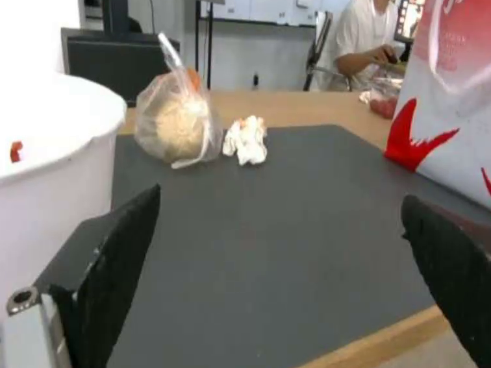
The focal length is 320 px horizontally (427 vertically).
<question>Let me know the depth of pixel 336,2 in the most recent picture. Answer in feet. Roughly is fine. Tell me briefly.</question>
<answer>The depth is 11 ft.</answer>
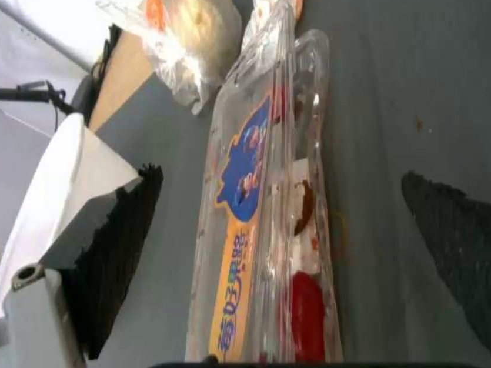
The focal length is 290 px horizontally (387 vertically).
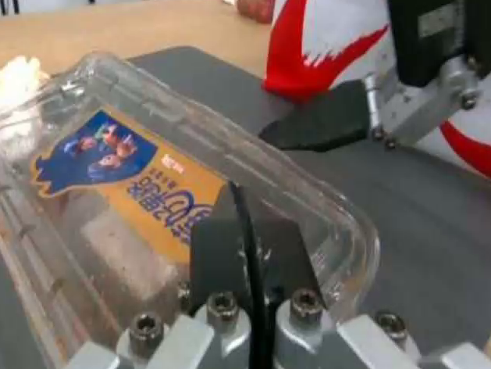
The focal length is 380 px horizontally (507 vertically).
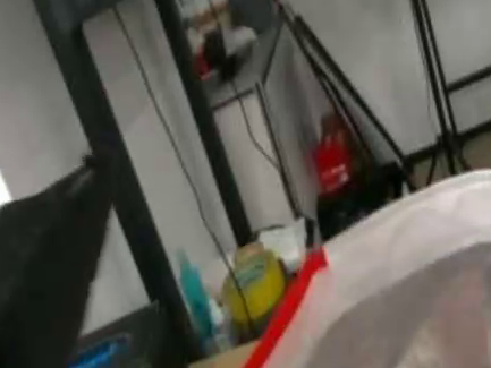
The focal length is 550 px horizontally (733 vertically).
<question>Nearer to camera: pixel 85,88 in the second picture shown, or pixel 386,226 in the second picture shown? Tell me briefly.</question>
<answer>Pixel 386,226 in the second picture shown, it seems.</answer>
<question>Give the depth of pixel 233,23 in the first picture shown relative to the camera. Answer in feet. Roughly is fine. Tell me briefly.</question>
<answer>The depth is 10 ft.</answer>
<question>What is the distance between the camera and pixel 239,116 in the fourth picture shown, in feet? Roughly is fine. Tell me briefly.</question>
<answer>Estimated at 6 ft.</answer>
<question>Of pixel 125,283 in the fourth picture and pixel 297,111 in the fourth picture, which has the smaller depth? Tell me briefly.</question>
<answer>Pixel 125,283 in the fourth picture is closer.</answer>
